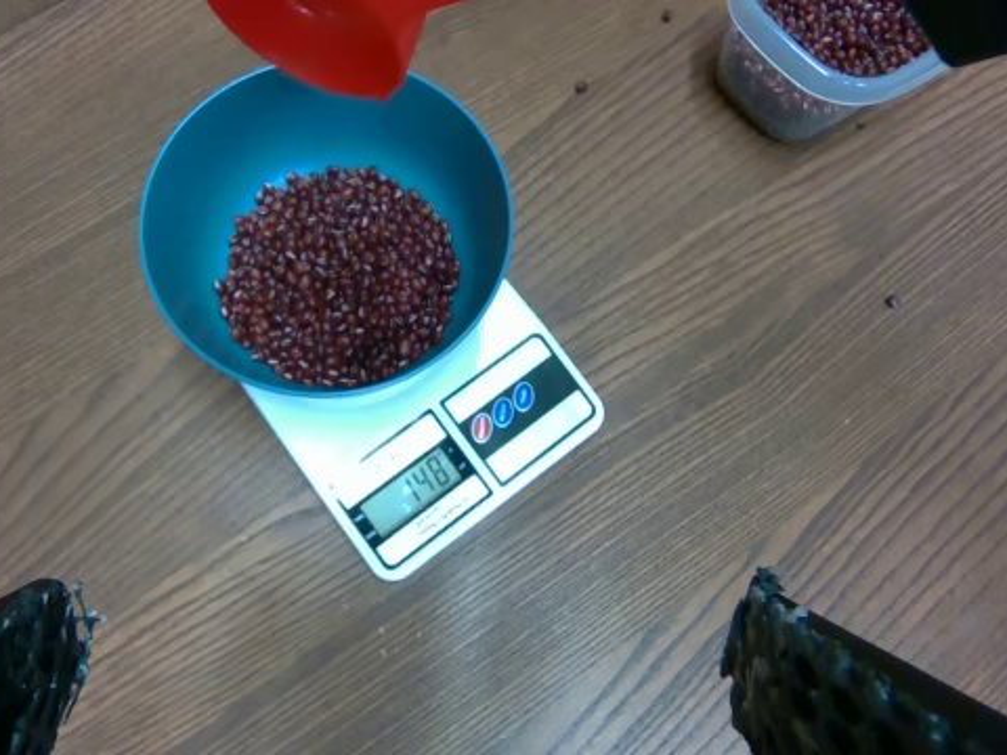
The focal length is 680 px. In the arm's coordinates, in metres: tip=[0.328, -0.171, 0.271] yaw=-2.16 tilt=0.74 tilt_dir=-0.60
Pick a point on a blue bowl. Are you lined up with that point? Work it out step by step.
Blue bowl: at (271, 128)
Going straight down, the gripper lands at: (402, 592)
Gap right in the picture ≈ -0.070 m
Gap up in the picture ≈ 0.227 m
Picture right, in the arm's axes = (cos(yaw), sin(yaw)) = (cos(-2.16), sin(-2.16)) = (-0.556, -0.831)
Picture up, in the arm's axes = (-sin(yaw), cos(yaw)) = (0.831, -0.556)
Move = gap right · picture right + gap up · picture up = -0.070 · (-0.556, -0.831) + 0.227 · (0.831, -0.556) = (0.228, -0.068) m
Target = tip + move = (0.328, -0.171) + (0.228, -0.068) = (0.556, -0.239) m
Distance to move = √(0.228² + (-0.068)²) = 0.238 m
Lined up (within 0.02 m)? 0.238 ≥ 0.02, so no
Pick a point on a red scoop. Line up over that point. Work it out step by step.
Red scoop: at (340, 42)
Going straight down, the gripper lands at: (402, 592)
Gap right in the picture ≈ -0.020 m
Gap up in the picture ≈ 0.154 m
Picture right, in the arm's axes = (cos(yaw), sin(yaw)) = (cos(-2.16), sin(-2.16)) = (-0.556, -0.831)
Picture up, in the arm's axes = (-sin(yaw), cos(yaw)) = (0.831, -0.556)
Move = gap right · picture right + gap up · picture up = -0.020 · (-0.556, -0.831) + 0.154 · (0.831, -0.556) = (0.139, -0.069) m
Target = tip + move = (0.328, -0.171) + (0.139, -0.069) = (0.467, -0.240) m
Distance to move = √(0.139² + (-0.069)²) = 0.155 m
Lined up to begin with (within 0.02 m)? 0.155 ≥ 0.02, so no
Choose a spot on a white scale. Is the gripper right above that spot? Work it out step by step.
White scale: at (416, 454)
Going straight down, the gripper lands at: (402, 592)
Gap right in the picture ≈ 0.007 m
Gap up in the picture ≈ 0.069 m
Picture right, in the arm's axes = (cos(yaw), sin(yaw)) = (cos(-2.16), sin(-2.16)) = (-0.556, -0.831)
Picture up, in the arm's axes = (-sin(yaw), cos(yaw)) = (0.831, -0.556)
Move = gap right · picture right + gap up · picture up = 0.007 · (-0.556, -0.831) + 0.069 · (0.831, -0.556) = (0.053, -0.044) m
Target = tip + move = (0.328, -0.171) + (0.053, -0.044) = (0.381, -0.215) m
Distance to move = √(0.053² + (-0.044)²) = 0.069 m
Lined up (within 0.02 m)? 0.069 ≥ 0.02, so no
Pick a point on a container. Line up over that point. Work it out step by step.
Container: at (794, 95)
Going straight down, the gripper lands at: (402, 592)
Gap right in the picture ≈ 0.217 m
Gap up in the picture ≈ 0.269 m
Picture right, in the arm's axes = (cos(yaw), sin(yaw)) = (cos(-2.16), sin(-2.16)) = (-0.556, -0.831)
Picture up, in the arm's axes = (-sin(yaw), cos(yaw)) = (0.831, -0.556)
Move = gap right · picture right + gap up · picture up = 0.217 · (-0.556, -0.831) + 0.269 · (0.831, -0.556) = (0.103, -0.330) m
Target = tip + move = (0.328, -0.171) + (0.103, -0.330) = (0.431, -0.501) m
Distance to move = √(0.103² + (-0.330)²) = 0.346 m
Lined up to begin with (within 0.02 m)? 0.346 ≥ 0.02, so no
